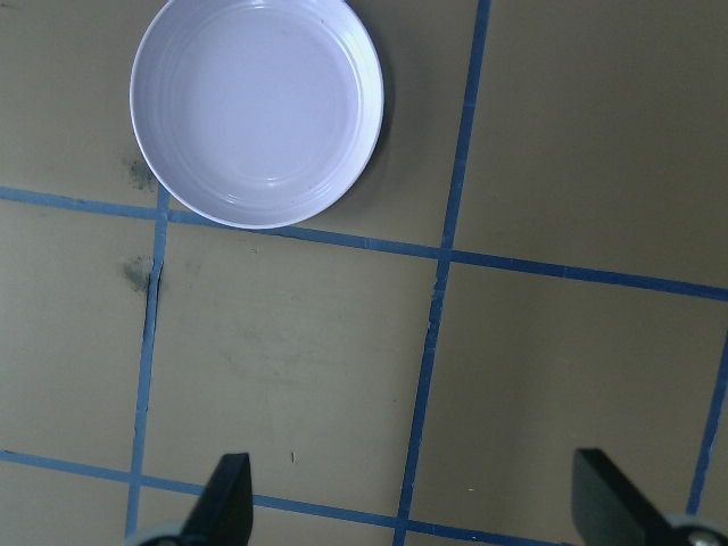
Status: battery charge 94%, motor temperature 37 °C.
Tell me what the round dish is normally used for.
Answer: It is normally used for holding or serving food.
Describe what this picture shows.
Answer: A pale, round, shallow dish sits on a tan surface marked with a grid of blue lines, with two dark gripper fingers at the bottom of the view.
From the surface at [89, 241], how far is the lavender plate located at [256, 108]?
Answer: 186 mm
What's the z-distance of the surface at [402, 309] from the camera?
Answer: 443 mm
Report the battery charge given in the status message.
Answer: The battery charge is 94%.
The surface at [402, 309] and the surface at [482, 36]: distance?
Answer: 229 mm
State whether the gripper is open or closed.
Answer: The gripper is open.
